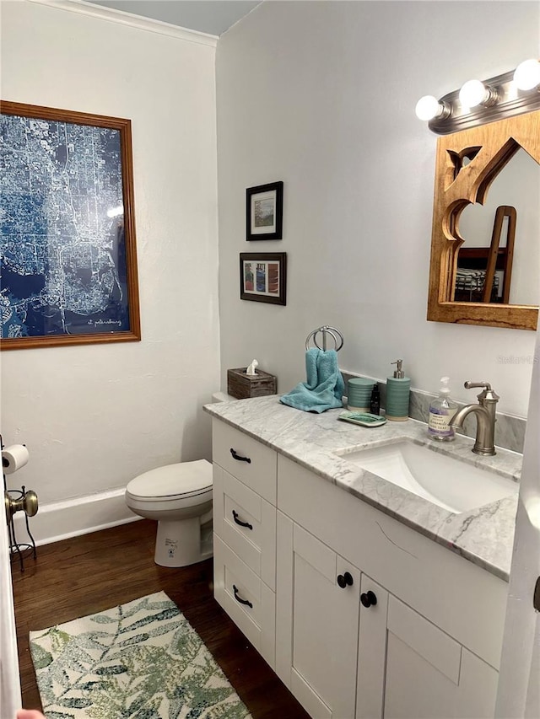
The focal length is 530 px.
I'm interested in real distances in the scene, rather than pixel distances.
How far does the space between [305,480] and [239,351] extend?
153 cm

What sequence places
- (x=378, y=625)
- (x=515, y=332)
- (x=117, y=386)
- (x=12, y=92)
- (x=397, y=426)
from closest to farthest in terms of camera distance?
(x=378, y=625), (x=515, y=332), (x=397, y=426), (x=12, y=92), (x=117, y=386)

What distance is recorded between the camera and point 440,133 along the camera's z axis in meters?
1.66

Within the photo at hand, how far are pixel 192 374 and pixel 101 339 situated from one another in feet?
1.89

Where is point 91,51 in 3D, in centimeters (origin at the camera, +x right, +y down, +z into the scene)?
(-86, -149, 256)

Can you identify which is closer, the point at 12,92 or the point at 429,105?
the point at 429,105

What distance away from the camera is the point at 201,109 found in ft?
9.52

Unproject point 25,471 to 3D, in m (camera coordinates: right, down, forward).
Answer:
(-1.22, 0.56, 2.65)

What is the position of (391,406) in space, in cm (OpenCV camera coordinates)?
(43, 17, 188)

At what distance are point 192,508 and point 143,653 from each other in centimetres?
61

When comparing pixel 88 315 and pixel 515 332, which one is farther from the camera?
pixel 88 315

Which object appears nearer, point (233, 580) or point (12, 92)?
point (233, 580)

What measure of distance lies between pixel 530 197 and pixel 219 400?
6.37ft

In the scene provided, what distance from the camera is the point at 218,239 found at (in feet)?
10.1

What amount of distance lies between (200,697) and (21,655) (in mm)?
704

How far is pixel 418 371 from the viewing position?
1.87 metres

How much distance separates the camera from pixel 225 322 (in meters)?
3.08

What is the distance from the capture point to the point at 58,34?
8.09ft

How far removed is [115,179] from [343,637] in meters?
2.33

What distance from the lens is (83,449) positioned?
2.81m

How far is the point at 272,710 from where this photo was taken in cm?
171

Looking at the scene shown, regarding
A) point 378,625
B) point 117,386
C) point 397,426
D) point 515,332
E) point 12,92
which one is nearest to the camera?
point 378,625

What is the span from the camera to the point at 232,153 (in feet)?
9.30
